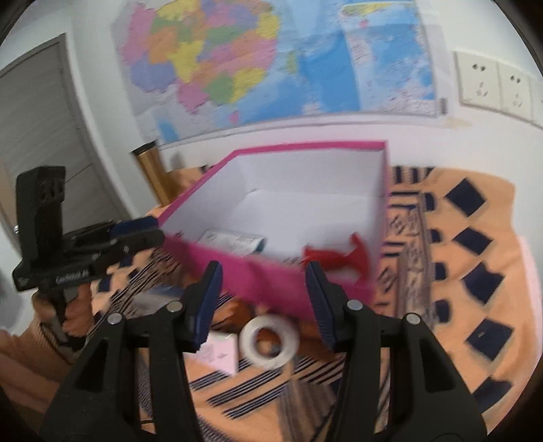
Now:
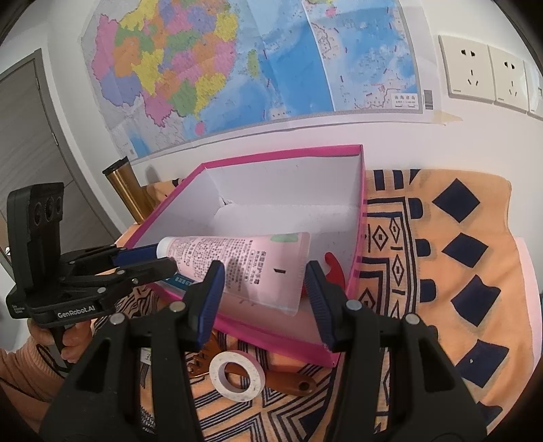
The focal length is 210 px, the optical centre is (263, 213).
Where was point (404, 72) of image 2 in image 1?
[423, 82]
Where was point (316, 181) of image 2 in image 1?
[342, 172]
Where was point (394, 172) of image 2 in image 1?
[410, 168]
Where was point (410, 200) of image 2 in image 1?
[424, 194]
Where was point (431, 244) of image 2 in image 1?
[443, 233]
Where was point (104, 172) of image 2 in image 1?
[130, 153]
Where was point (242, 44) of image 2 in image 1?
[282, 44]
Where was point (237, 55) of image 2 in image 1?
[276, 53]
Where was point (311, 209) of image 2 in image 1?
[335, 198]
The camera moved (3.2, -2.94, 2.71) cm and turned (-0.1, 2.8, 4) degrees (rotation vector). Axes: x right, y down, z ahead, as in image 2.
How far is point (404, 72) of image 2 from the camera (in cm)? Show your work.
In image 1: (423, 82)
Lens distortion: too large to triangulate
Estimated depth ≈ 17.6 cm
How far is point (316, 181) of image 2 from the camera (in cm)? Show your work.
In image 1: (342, 172)
Lens distortion: too large to triangulate
Estimated depth ≈ 30.7 cm
